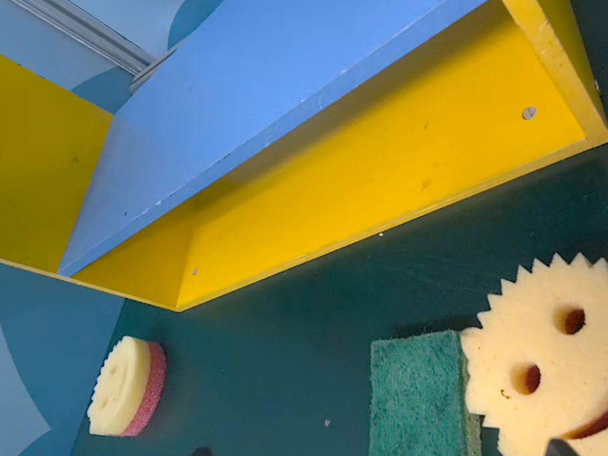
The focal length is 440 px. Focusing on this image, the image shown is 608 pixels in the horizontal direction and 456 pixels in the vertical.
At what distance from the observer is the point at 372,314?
34.7 centimetres

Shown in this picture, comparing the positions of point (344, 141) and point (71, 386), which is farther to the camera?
point (71, 386)

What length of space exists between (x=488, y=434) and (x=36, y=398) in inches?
27.53

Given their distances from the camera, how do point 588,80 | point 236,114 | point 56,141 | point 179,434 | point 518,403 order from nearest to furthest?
1. point 518,403
2. point 588,80
3. point 236,114
4. point 179,434
5. point 56,141

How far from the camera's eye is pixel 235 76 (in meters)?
0.339

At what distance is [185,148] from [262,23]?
0.107 m

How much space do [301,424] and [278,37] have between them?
0.275 m

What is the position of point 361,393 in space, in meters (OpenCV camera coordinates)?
(0.045, 0.113, 0.330)

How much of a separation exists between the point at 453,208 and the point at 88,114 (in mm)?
461

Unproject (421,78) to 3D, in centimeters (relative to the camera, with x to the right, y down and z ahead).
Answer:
(10.6, -12.5, 37.9)

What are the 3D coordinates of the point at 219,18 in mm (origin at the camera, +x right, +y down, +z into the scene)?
(-74, -183, 422)

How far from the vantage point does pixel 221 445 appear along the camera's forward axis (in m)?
0.433

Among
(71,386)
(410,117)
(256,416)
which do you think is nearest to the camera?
(410,117)

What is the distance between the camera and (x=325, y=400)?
35.4cm

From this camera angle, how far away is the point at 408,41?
20.6 centimetres

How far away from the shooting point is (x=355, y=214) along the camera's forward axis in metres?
0.388

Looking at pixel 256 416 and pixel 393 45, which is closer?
pixel 393 45

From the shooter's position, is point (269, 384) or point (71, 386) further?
point (71, 386)

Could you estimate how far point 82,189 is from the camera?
54.8 cm

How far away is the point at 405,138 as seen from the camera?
1.209 ft

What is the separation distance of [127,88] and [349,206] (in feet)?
2.009

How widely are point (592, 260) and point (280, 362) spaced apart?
0.891ft

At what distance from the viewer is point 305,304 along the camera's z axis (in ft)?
1.350
